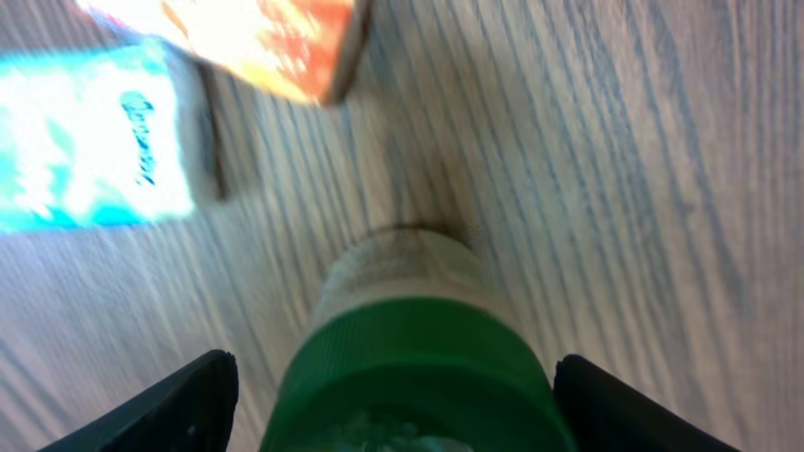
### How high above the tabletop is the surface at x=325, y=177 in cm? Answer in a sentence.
It's 0.0 centimetres up.

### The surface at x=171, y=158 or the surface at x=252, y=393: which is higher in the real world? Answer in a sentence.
The surface at x=171, y=158 is higher.

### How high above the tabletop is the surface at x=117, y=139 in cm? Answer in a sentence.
It's 2.8 centimetres up.

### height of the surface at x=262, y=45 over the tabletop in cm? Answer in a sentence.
Its height is 2.8 centimetres.

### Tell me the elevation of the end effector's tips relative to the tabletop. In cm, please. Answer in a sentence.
The drop is 6.4 centimetres.

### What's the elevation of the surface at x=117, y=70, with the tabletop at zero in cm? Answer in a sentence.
It's 2.7 centimetres up.

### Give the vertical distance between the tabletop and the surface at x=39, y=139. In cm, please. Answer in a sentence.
Its height is 2.8 centimetres.

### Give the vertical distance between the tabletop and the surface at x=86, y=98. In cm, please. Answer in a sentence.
It's 2.8 centimetres up.

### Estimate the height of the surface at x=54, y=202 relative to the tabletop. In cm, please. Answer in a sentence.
Its height is 2.8 centimetres.

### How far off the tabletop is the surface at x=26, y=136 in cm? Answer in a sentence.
Its height is 2.8 centimetres.

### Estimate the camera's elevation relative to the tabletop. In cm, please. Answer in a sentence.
It's 14.7 centimetres up.

